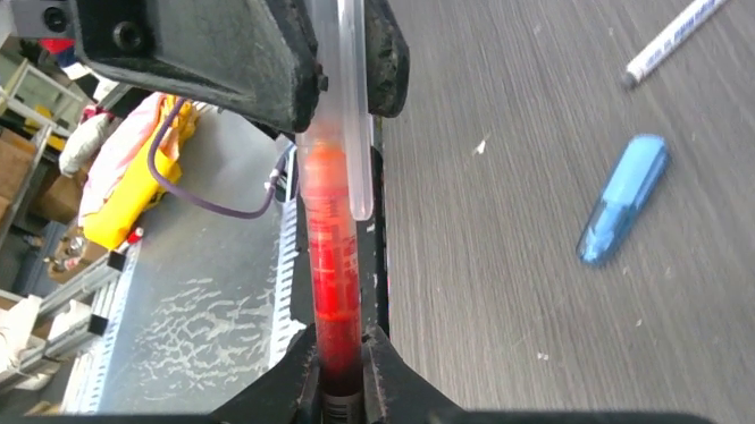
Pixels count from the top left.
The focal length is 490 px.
true length of the blue pen at pixel 643,160 (inches) = 3.6
object width the blue pen at pixel 643,160 (inches) = 1.0
the blue pen at pixel 643,160 observed depth (inches) = 11.9
